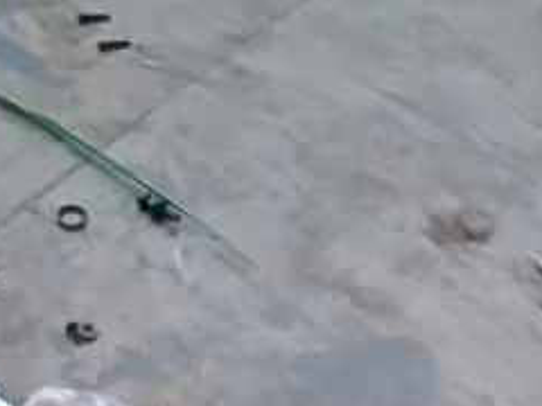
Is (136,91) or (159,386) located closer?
(159,386)

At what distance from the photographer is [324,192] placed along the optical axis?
1.227 metres

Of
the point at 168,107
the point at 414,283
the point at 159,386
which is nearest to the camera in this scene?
the point at 159,386

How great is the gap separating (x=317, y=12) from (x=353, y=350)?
0.501 m

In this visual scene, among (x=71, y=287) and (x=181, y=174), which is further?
(x=181, y=174)

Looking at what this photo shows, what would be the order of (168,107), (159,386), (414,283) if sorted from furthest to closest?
(168,107) → (414,283) → (159,386)

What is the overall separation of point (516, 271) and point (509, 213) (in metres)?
0.070

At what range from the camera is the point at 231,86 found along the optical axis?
4.371ft

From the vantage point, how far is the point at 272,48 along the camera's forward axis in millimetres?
1400

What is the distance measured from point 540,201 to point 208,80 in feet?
1.165

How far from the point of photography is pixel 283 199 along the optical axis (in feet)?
3.992

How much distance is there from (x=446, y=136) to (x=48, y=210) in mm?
410

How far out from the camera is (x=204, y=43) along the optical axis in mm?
1380

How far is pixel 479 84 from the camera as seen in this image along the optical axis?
137.1 cm

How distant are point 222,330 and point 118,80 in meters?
0.347

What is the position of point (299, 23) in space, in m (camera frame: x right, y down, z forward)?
(0.032, -0.202, 1.441)

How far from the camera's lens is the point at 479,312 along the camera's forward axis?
1.133 m

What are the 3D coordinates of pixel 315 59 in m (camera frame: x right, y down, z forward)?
(0.047, -0.156, 1.390)

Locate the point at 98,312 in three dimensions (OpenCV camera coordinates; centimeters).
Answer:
(-14.6, 9.3, 107.9)

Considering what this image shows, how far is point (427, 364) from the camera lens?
1.086 m

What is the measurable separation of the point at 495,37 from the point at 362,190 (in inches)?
12.17

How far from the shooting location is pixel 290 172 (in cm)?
125.2

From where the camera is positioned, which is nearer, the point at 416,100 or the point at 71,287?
the point at 71,287
